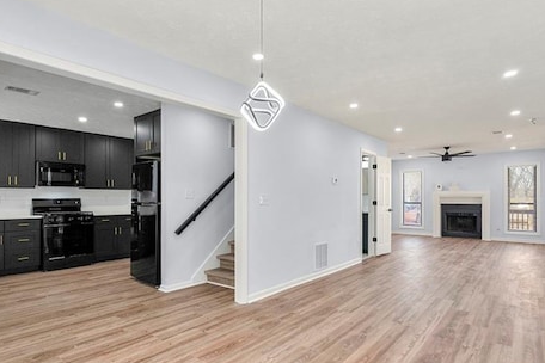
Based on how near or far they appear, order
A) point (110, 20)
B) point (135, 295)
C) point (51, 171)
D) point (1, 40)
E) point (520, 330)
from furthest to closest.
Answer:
point (51, 171)
point (135, 295)
point (520, 330)
point (110, 20)
point (1, 40)

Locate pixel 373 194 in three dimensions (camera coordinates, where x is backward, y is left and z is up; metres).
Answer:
(-7.58, -2.29, -0.30)

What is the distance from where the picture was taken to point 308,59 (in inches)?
134

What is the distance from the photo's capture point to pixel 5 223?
17.2 ft

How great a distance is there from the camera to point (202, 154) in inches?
199

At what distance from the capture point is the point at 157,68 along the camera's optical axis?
320cm

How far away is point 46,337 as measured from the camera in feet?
9.59

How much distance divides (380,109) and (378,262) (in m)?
3.16

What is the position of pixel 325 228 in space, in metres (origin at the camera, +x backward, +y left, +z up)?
(-5.63, -0.90, -0.82)

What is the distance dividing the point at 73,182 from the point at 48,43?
4471 millimetres

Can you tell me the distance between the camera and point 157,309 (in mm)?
3709

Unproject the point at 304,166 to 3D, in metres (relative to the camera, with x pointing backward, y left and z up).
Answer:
(-5.16, -0.48, 0.22)

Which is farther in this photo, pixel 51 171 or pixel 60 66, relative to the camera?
pixel 51 171

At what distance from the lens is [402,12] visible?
258 centimetres

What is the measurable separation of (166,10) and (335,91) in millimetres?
2456

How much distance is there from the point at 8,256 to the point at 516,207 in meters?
12.5

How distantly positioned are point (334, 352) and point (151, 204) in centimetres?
319

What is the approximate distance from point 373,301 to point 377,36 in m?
3.03

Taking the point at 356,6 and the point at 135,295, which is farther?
the point at 135,295

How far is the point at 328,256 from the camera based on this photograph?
5.61m

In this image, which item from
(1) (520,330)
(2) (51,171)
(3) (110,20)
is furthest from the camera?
(2) (51,171)

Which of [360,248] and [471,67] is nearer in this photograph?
[471,67]

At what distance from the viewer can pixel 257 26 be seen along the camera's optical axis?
2757mm
